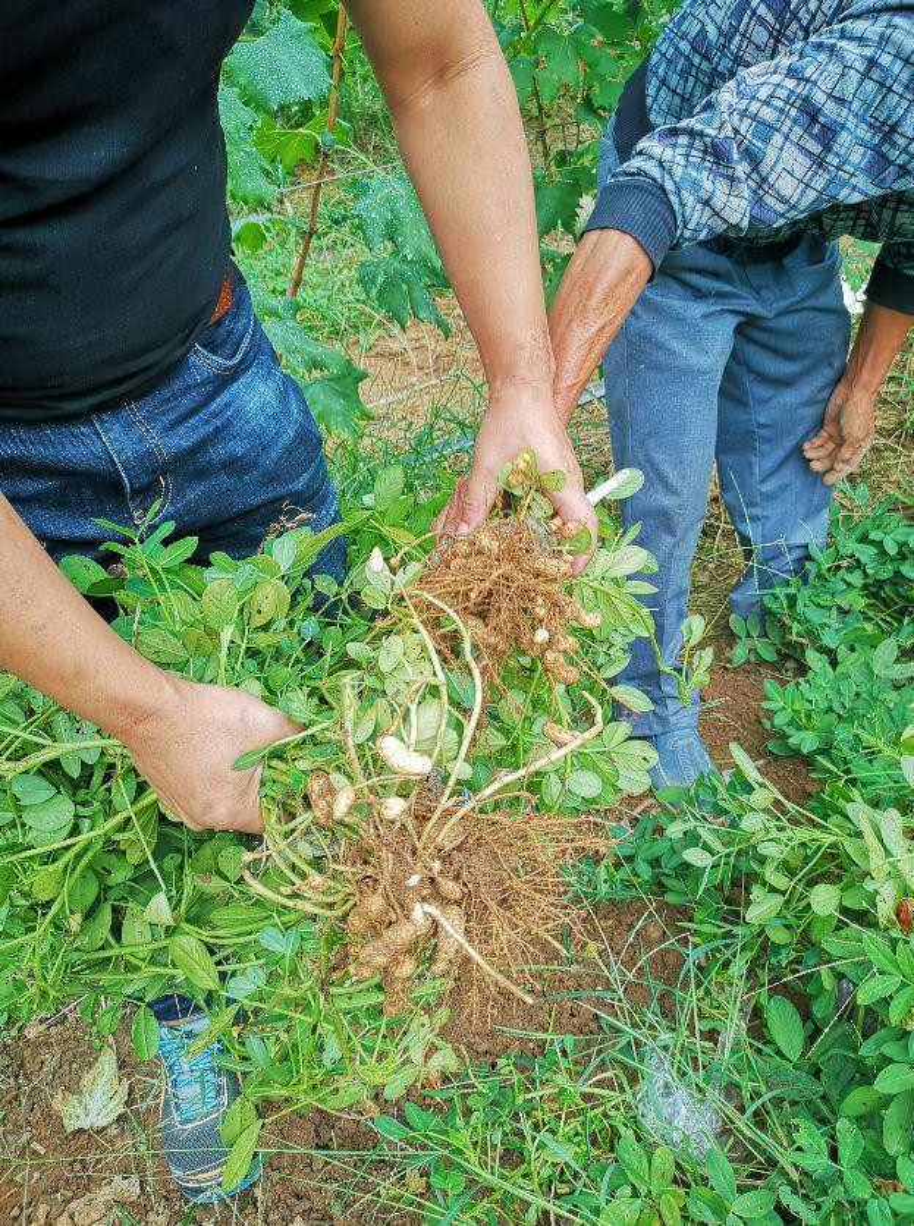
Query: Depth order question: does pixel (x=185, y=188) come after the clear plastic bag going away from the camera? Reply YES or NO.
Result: NO
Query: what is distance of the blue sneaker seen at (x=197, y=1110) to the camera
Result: Roughly 1.61 metres
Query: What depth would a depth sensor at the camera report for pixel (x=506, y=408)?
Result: Roughly 1.40 metres
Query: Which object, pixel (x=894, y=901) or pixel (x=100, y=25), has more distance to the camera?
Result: Pixel (x=894, y=901)
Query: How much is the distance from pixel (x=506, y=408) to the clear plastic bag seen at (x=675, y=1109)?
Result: Roughly 0.82 metres
